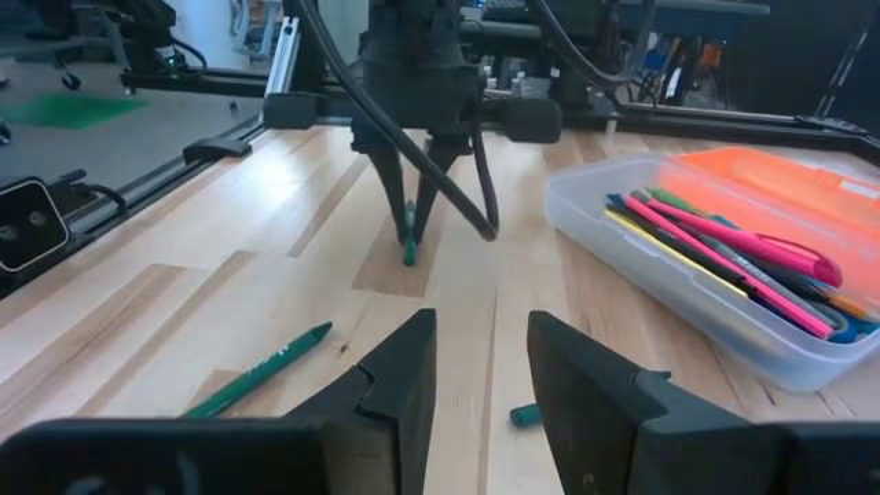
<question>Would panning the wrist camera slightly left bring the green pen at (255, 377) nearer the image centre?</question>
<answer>yes</answer>
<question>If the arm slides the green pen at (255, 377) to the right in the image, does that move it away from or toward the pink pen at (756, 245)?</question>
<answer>toward</answer>
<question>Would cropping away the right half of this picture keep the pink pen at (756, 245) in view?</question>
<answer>no</answer>
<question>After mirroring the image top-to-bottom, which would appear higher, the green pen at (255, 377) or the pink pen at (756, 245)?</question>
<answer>the green pen</answer>
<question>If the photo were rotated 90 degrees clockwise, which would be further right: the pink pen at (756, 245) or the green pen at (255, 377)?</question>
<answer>the pink pen</answer>
